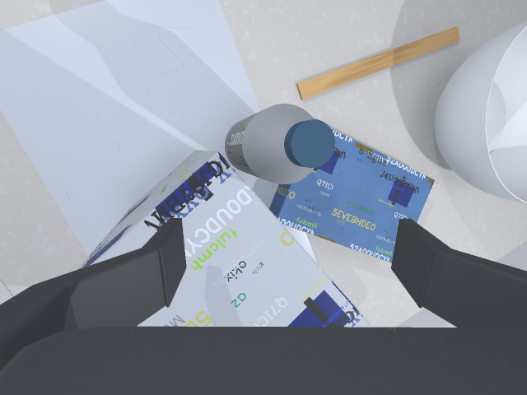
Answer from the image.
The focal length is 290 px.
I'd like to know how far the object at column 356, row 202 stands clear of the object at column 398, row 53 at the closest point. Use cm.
2.7
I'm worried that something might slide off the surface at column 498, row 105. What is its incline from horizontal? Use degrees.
0
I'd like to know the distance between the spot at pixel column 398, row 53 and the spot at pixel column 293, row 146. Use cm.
29.1
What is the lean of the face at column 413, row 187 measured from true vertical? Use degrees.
90
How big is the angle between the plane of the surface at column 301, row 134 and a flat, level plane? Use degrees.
0
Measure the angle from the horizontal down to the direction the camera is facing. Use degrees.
72
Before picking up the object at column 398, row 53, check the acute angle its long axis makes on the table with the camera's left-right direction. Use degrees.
21
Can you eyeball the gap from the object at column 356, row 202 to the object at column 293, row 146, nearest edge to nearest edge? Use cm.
1.8
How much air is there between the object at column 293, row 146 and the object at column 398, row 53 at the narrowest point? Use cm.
5.1
